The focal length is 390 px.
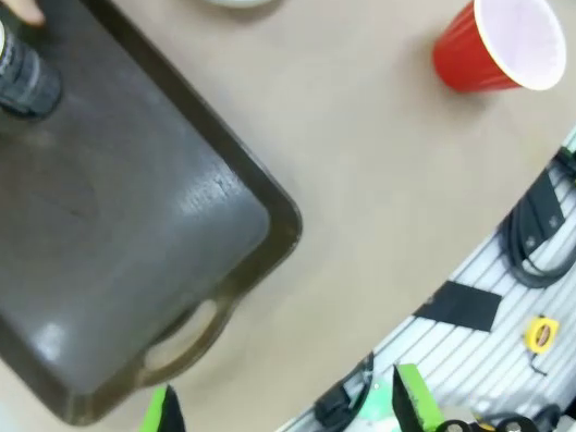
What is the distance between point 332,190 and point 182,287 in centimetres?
15.0

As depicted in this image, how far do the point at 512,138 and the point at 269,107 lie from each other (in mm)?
255

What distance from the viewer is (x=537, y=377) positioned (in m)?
0.560

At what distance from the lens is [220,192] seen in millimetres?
317

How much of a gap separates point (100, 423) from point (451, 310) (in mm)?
455

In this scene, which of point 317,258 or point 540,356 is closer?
point 317,258

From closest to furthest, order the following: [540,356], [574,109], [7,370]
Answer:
[7,370] → [574,109] → [540,356]

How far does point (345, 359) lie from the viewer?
34.4 cm

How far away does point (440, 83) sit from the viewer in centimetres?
34.8

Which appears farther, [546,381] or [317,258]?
[546,381]

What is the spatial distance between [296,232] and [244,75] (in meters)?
0.138

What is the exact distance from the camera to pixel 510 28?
0.832 ft

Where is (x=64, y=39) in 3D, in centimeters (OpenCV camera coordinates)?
(-19.4, -15.8, 28.5)

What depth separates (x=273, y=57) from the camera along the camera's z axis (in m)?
0.320

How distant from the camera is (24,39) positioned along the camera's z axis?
27.8 cm

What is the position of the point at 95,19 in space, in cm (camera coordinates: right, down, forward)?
(-16.7, -17.6, 28.9)

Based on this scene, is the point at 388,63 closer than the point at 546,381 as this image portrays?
Yes

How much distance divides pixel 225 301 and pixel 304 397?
0.407ft

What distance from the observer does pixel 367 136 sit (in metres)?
0.338

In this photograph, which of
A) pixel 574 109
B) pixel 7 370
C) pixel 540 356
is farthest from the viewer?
pixel 540 356

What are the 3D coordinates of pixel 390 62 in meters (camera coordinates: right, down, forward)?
(0.095, -0.142, 0.339)

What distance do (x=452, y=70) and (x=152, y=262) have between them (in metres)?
0.310

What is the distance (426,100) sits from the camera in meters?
0.346
